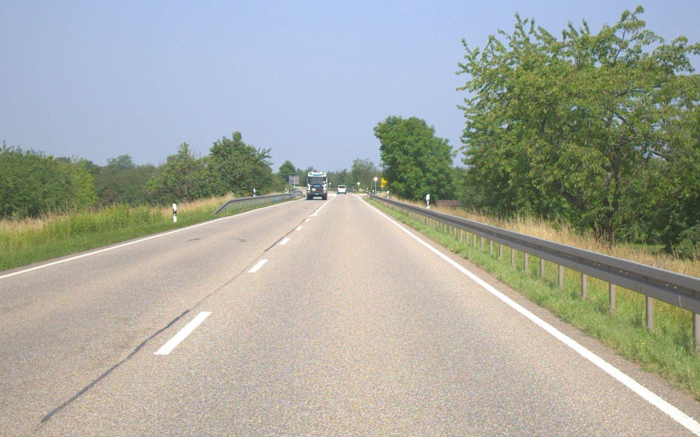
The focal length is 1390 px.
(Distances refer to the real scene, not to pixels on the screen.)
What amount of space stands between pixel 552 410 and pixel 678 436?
1.15 m

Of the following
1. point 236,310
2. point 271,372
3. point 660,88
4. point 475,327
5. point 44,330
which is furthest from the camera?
point 660,88

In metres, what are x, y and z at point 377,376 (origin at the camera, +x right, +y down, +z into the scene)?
(0.23, 1.28, 11.40)

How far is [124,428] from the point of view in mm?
8878

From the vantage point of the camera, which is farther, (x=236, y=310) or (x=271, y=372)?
(x=236, y=310)

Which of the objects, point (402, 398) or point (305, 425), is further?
point (402, 398)

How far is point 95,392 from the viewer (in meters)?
10.3

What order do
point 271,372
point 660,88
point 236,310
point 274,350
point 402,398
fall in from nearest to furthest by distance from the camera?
point 402,398 < point 271,372 < point 274,350 < point 236,310 < point 660,88

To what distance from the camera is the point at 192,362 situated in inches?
478

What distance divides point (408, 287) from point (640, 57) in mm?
22931

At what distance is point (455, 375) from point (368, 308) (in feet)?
20.2

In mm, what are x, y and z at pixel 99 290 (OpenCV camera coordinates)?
(-3590, 1024, 19997)

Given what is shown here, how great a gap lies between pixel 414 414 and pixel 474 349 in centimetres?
389

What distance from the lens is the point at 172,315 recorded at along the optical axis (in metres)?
16.4

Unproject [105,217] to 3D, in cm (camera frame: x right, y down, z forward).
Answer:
(-768, -3, 4390)

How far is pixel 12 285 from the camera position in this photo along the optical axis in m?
20.7

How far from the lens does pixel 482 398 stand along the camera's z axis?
406 inches

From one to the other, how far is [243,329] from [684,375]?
523 centimetres

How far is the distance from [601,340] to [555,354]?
1510mm

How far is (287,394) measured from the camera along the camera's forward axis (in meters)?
10.4

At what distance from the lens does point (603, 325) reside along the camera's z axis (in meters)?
14.8

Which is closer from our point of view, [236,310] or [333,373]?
[333,373]

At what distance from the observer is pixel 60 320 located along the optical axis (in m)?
15.7
